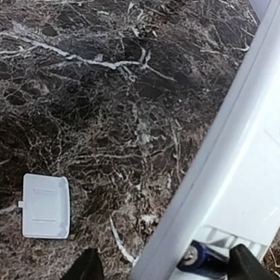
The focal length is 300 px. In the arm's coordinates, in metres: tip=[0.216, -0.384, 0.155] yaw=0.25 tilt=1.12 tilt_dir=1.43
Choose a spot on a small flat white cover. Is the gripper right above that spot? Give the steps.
Small flat white cover: pixel (45, 206)
Where the gripper would land: (165, 260)
Gap right in the image ≈ -0.006 m
Gap up in the image ≈ 0.041 m
Image right, in the arm's axes = (cos(yaw), sin(yaw)) = (cos(0.25), sin(0.25)) = (0.969, 0.247)
Image up, in the arm's axes = (-sin(yaw), cos(yaw)) = (-0.247, 0.969)
Move = gap right × image right + gap up × image up = -0.006 × (0.969, 0.247) + 0.041 × (-0.247, 0.969) = (-0.016, 0.038) m
New position = tip + move = (0.216, -0.384) + (-0.016, 0.038) = (0.200, -0.346) m
Distance to move = √((-0.016)² + 0.038²) = 0.041 m
Lined up (within 0.02 m)? 0.041 ≥ 0.02, so no
